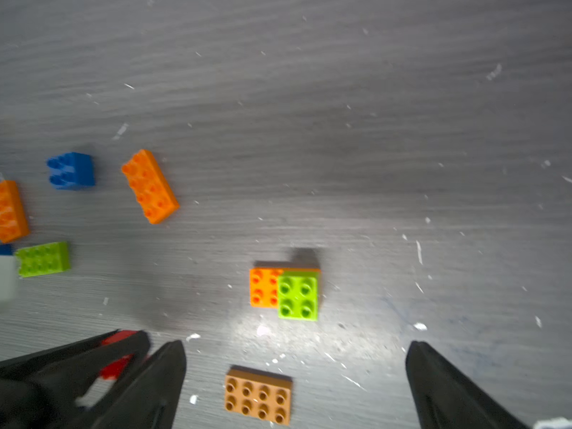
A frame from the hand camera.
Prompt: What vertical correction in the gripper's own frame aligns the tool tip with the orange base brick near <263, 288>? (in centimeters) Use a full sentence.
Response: The up/down offset of the orange base brick near <263, 288> from the tool axis, in the tool frame, is 6.1 centimetres down.

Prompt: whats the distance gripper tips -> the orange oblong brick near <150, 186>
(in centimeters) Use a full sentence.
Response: The distance separating the orange oblong brick near <150, 186> from the fingertips is 21.7 centimetres.

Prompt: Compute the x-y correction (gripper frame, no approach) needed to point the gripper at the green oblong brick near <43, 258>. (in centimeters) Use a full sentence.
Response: The alignment correction needed for the green oblong brick near <43, 258> in the end effector's frame is 29.9 centimetres to the left and 7.6 centimetres down.

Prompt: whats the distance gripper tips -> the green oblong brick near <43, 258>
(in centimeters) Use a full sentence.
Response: The distance separating the green oblong brick near <43, 258> from the fingertips is 34.7 centimetres.

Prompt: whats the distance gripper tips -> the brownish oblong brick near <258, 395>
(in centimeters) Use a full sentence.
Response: The distance separating the brownish oblong brick near <258, 395> from the fingertips is 16.3 centimetres.

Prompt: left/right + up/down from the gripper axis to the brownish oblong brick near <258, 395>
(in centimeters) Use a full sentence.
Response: Aligning the claw with the brownish oblong brick near <258, 395> in the tool frame takes 4.1 centimetres to the left and 14.4 centimetres down.

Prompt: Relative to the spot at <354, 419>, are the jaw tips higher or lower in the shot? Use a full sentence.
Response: In the shot, the jaw tips appear higher than the spot at <354, 419>.

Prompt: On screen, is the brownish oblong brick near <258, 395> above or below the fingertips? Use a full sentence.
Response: In the camera image, the brownish oblong brick near <258, 395> is below the fingertips.

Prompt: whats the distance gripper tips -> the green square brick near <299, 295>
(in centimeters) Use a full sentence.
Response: The distance separating the green square brick near <299, 295> from the fingertips is 9.1 centimetres.

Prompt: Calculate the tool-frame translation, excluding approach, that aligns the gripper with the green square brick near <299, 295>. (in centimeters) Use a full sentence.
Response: In the end effector's frame, pointing the fingers straight at the green square brick near <299, 295> calls for a shift of 0.5 centimetres to the left and 4.7 centimetres down.

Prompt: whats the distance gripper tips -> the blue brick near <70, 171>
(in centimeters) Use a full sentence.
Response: The distance separating the blue brick near <70, 171> from the fingertips is 29.6 centimetres.

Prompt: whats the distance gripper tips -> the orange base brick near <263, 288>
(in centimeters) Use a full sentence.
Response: The distance separating the orange base brick near <263, 288> from the fingertips is 12.3 centimetres.

